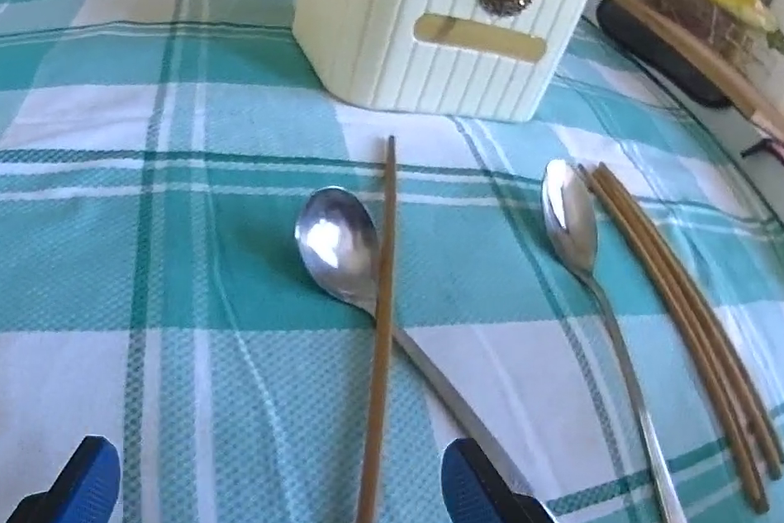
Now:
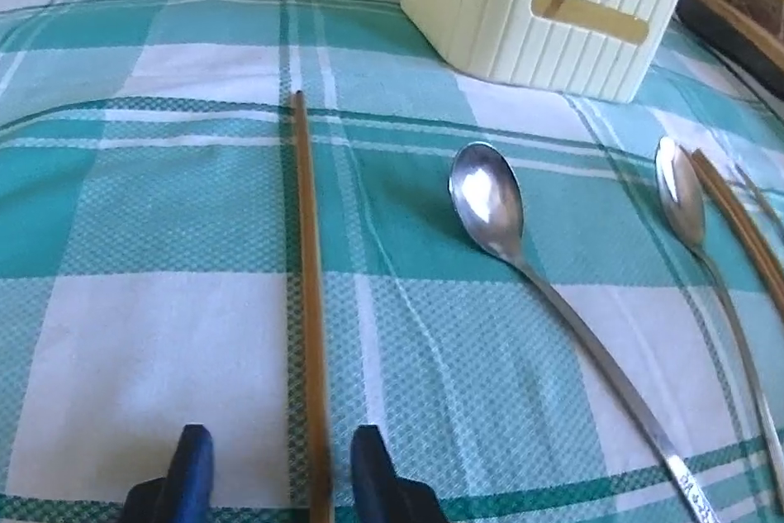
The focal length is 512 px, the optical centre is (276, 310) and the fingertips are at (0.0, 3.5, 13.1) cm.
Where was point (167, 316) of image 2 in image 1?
[20, 374]
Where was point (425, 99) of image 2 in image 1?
[297, 135]
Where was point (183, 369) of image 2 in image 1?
[33, 425]
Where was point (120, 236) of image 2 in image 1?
out of view
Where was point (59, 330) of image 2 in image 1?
out of view
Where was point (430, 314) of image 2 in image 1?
[269, 366]
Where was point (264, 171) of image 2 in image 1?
[121, 223]
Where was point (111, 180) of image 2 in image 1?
out of view
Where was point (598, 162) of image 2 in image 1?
[480, 189]
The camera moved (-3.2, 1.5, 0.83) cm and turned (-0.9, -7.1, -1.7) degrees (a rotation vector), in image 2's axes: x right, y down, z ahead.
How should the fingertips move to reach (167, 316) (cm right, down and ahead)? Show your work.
Same point in image 1: (20, 374)
Lens distortion: too large to triangulate
Depth ≈ 15.3 cm
Right of the camera = (x − centre x) × depth ÷ focal length = (167 − 276) × 15.3 ÷ 512 = -3.3 cm
Down from the camera = (y − centre y) × depth ÷ focal length = (316 − 310) × 15.3 ÷ 512 = 0.2 cm
From the fingertips = (right, down, depth) − fingertips = (-3.3, 0.2, 15.3) − (0.0, 3.5, 13.1) = (-3.3, -3.3, 2.2) cm
Would the fingertips close on that exact spot? no
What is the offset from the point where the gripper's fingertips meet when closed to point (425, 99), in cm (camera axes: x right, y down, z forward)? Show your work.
Same point in image 1: (297, 135)
Lens distortion: too large to triangulate
Depth ≈ 23.7 cm
Right of the camera ≈ 7.6 cm
Down from the camera ≈ -10.7 cm
From the fingertips = (right, down, depth) − fingertips = (7.6, -10.7, 23.7) − (0.0, 3.5, 13.1) = (7.6, -14.2, 10.6) cm
Would the fingertips close on that exact spot? no
